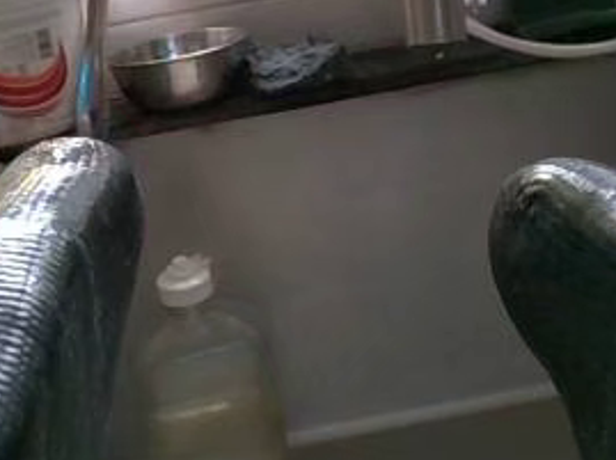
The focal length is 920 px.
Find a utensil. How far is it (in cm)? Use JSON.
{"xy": [184, 69], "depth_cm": 51.7}
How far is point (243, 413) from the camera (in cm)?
50.5
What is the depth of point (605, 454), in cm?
8.2
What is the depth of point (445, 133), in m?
0.54
